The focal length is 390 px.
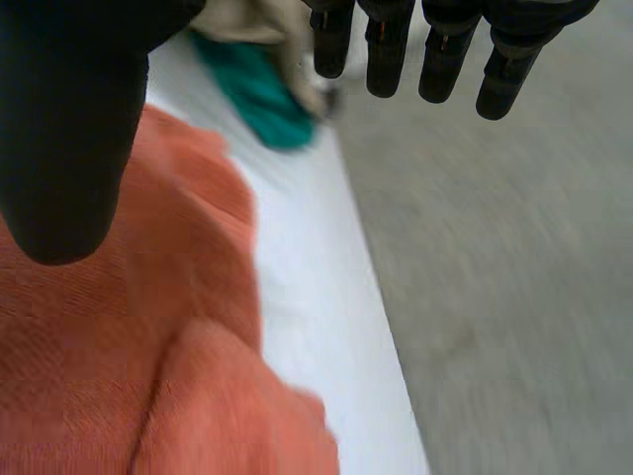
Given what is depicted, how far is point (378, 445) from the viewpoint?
0.421 meters

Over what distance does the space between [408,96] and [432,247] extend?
0.330m

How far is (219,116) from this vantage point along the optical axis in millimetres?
393

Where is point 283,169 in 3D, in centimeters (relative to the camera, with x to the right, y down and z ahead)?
(-3.7, -8.0, 48.5)

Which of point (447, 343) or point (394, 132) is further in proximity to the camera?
point (394, 132)

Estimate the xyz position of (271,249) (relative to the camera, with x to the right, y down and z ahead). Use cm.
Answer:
(-4.0, 1.5, 38.0)

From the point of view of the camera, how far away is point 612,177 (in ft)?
1.790

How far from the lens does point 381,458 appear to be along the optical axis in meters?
0.413

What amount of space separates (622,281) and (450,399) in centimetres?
27.3

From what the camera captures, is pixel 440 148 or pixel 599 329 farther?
pixel 440 148

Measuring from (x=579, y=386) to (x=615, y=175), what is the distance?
0.295 m

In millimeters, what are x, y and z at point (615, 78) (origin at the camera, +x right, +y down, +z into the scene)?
(463, -238, 590)

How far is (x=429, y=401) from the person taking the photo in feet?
1.855

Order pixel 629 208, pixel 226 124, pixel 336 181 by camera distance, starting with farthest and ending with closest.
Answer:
pixel 336 181, pixel 629 208, pixel 226 124

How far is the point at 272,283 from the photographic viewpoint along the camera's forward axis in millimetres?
356

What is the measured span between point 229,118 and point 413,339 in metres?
0.426

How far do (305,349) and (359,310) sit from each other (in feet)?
0.608

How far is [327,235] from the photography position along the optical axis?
0.537m

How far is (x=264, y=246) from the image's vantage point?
0.371m

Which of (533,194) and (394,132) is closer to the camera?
(533,194)

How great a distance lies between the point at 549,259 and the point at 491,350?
0.505 feet

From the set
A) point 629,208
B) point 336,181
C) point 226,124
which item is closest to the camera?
point 226,124

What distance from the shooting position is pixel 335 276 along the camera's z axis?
501mm
